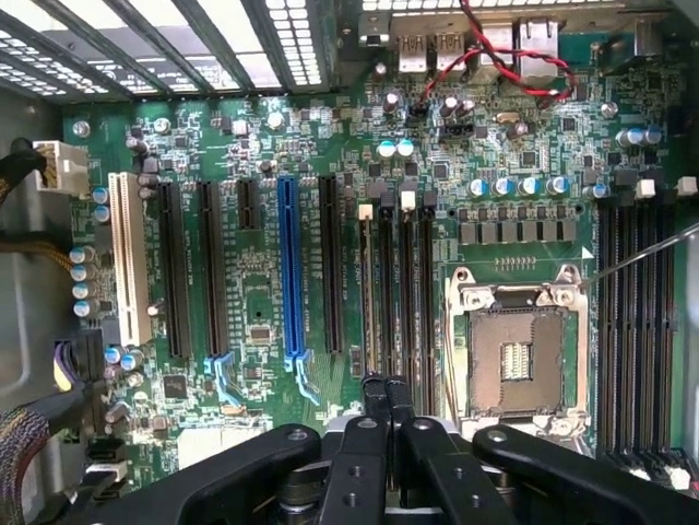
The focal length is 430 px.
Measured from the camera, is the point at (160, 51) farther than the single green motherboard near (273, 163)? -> no
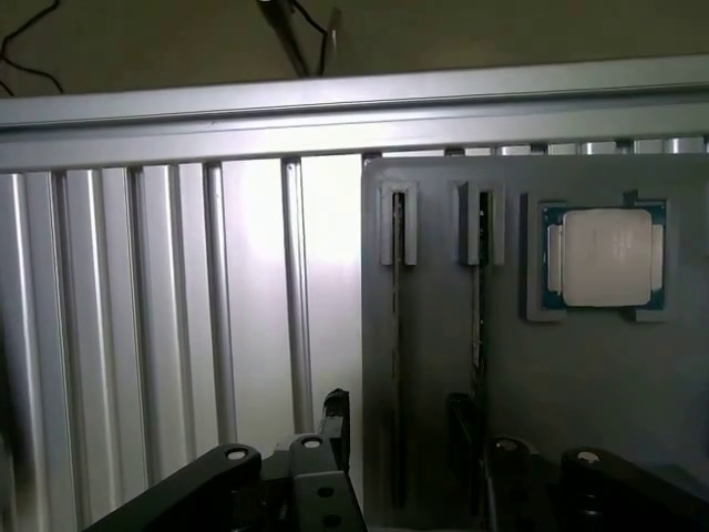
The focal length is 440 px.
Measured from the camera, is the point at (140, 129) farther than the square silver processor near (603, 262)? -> yes
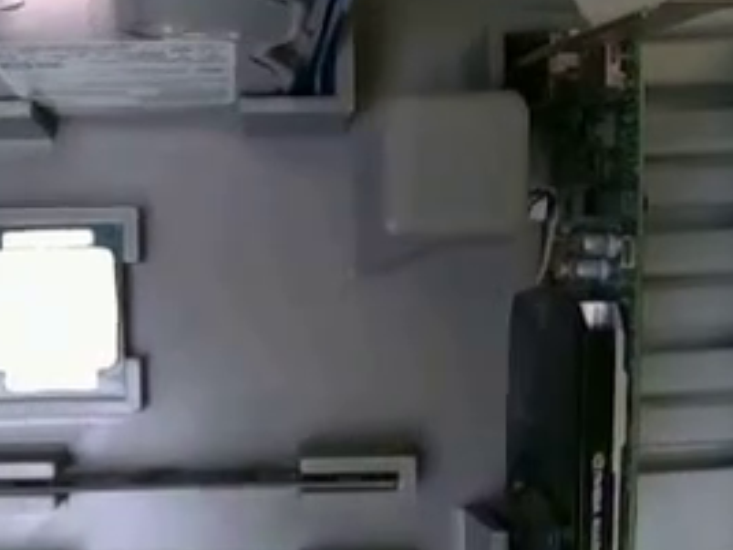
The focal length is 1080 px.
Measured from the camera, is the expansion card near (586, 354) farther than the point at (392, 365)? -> no
